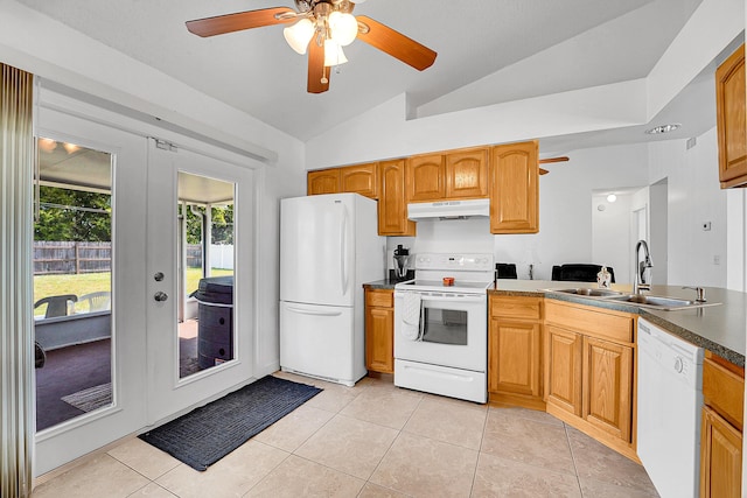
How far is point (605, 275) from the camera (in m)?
2.414
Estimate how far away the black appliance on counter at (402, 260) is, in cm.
334.2
